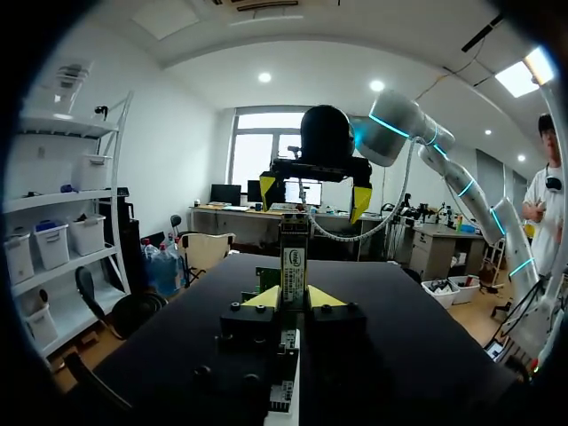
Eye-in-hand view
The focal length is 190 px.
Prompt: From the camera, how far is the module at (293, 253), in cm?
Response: 11.8 cm

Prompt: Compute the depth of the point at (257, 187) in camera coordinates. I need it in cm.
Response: 289.1 cm

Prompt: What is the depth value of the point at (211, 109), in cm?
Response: 277.7 cm

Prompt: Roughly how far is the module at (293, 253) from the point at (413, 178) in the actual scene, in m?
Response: 3.306 m

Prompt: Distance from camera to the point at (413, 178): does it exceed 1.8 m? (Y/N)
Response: Y

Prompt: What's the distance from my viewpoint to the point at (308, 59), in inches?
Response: 61.4 in

